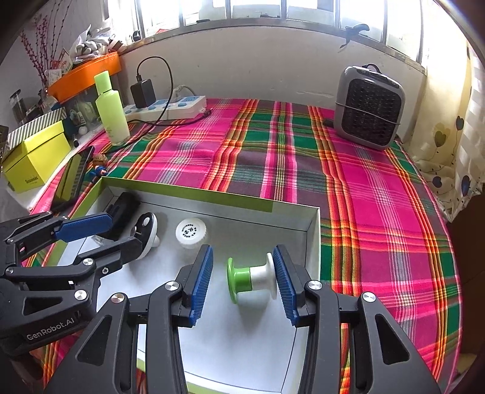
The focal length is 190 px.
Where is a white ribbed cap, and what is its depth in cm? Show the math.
Pixel: (191, 232)
Endpoints: (180, 244), (201, 219)
Apparent span = √((201 − 180)² + (244 − 219)²) = 33 px
Real span ≈ 2.7 cm
Distance = focal length × real span / apparent span = 190 × 2.7 / 33 = 15.5 cm
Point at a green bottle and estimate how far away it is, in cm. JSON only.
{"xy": [111, 109], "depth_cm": 24.5}
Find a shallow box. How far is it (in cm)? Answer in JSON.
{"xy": [291, 209], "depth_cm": 14.4}
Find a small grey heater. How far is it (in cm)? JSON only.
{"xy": [370, 109], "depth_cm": 20.9}
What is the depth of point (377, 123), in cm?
21.7
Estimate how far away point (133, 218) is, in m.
0.178
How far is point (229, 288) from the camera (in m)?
0.112
